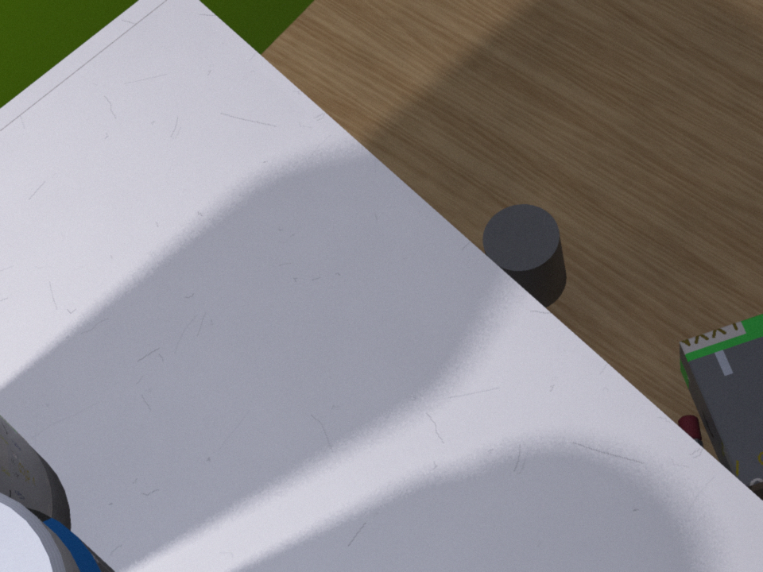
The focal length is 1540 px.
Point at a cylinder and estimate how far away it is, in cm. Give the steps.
Pixel: (528, 250)
Edges: (495, 214), (566, 277)
Size in the image = sqrt((566 - 495)**2 + (277 - 214)**2) = 95 px
Physical size ~ 4.5 cm
Distance = focal length * physical size / size in the image = 1540 * 4.5 / 95 = 72.9 cm
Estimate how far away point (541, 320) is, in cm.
45.2
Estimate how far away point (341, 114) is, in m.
0.792
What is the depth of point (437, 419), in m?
0.443
